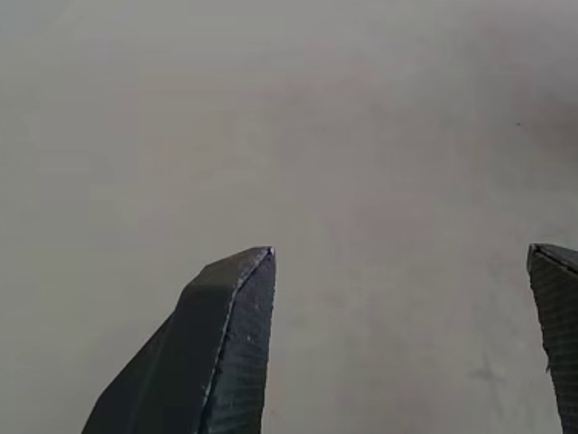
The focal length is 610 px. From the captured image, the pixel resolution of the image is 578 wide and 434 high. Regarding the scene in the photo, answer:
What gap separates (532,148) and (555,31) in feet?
0.242

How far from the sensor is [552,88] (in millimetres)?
213

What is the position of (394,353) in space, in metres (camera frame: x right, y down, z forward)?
(0.025, 0.033, 0.144)

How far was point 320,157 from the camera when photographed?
0.193 metres

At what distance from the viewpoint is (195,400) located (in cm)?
6.4

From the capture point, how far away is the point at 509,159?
0.190 meters

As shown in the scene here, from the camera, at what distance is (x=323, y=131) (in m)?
0.201

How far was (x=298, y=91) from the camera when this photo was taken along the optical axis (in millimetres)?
215

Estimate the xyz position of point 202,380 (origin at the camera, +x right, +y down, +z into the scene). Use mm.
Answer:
(-9, 17, 65)

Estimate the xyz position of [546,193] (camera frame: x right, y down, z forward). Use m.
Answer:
(0.079, -0.007, 0.181)

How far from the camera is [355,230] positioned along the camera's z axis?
0.173 meters

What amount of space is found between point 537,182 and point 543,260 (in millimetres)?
99

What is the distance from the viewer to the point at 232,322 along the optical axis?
7.4cm

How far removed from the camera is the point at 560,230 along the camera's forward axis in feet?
0.564

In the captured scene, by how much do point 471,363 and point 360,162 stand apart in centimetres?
7.5

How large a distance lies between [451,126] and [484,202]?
35 millimetres

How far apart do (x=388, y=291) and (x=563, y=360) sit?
0.237 ft

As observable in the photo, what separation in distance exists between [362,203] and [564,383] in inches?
3.88
